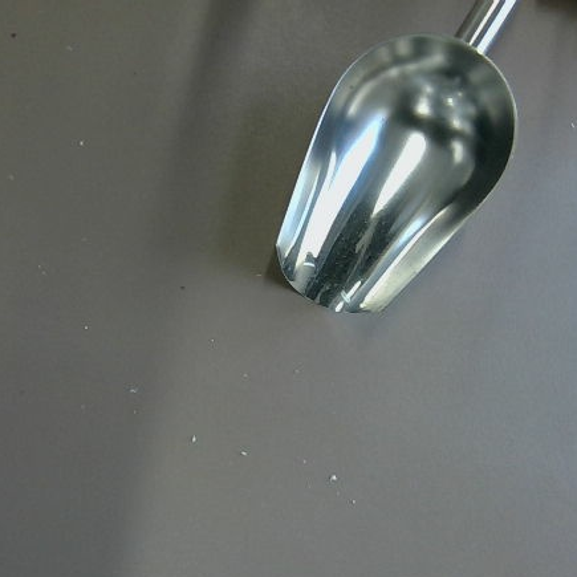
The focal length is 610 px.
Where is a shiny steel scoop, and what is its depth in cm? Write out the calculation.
Position in the image: (411, 145)
Edges: (324, 112), (494, 185)
Size in pixels = sqrt((494 - 324)^2 + (185 - 112)^2) = 185 px
Real size: about 9.5 cm
Depth = focal length * real size / size in pixels = 610 * 9.5 / 185 = 31.3 cm
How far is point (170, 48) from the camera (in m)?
0.342
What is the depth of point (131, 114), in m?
0.340
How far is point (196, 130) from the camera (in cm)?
34.2
